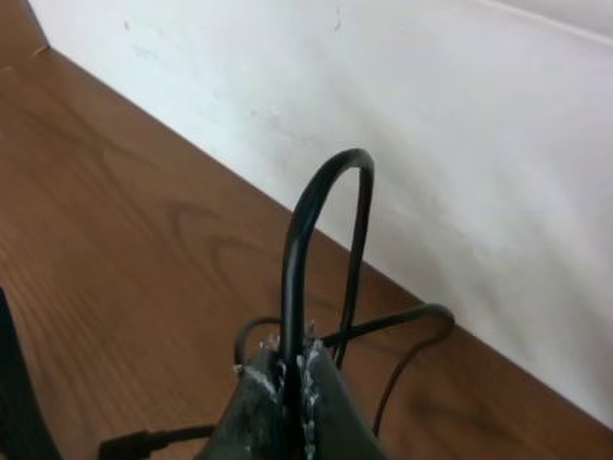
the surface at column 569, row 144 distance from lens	31.2 centimetres.
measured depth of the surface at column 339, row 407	6.9 centimetres.
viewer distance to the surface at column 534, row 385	49.7 centimetres.
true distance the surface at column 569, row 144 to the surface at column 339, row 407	30.5 centimetres.
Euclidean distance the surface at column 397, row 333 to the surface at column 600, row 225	25.3 centimetres.
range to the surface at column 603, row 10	25.5 centimetres.
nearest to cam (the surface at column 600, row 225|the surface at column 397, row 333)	The surface at column 600, row 225.
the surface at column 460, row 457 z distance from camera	45.7 centimetres.
